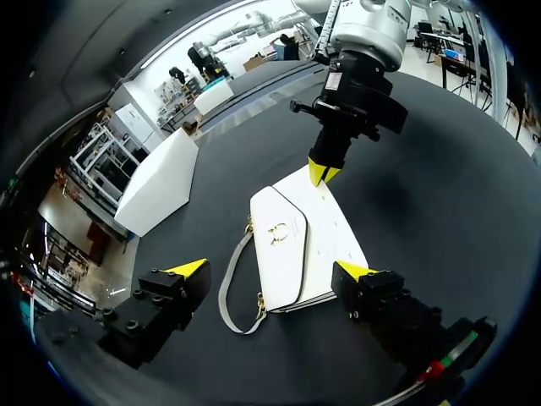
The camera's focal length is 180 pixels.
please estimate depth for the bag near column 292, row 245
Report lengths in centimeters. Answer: 22.0 centimeters
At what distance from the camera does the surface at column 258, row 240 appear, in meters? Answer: 0.258 meters
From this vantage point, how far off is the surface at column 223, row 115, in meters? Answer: 1.115 meters
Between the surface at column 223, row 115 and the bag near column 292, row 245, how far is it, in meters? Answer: 1.163 meters
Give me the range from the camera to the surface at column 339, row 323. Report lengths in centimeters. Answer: 18.4 centimeters
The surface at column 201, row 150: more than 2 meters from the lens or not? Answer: no
